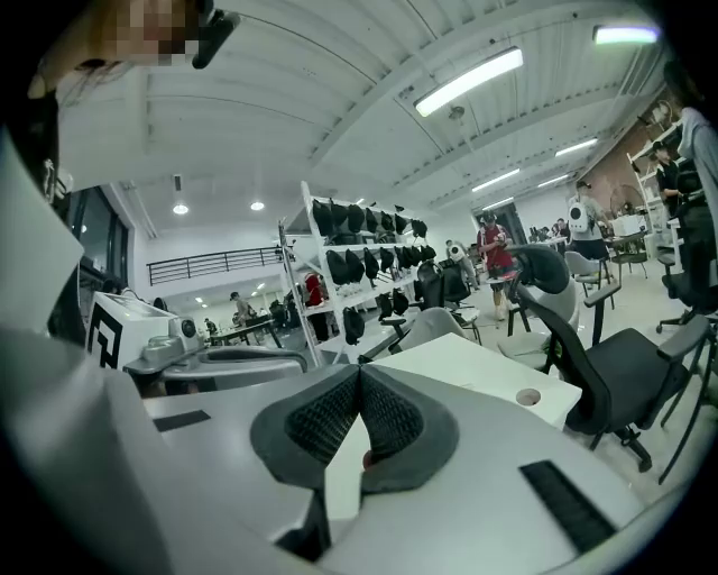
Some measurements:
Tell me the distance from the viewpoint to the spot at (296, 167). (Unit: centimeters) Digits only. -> 210
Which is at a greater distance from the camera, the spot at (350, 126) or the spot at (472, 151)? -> spot at (472, 151)
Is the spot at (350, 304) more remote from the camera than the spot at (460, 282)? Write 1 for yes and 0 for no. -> 0
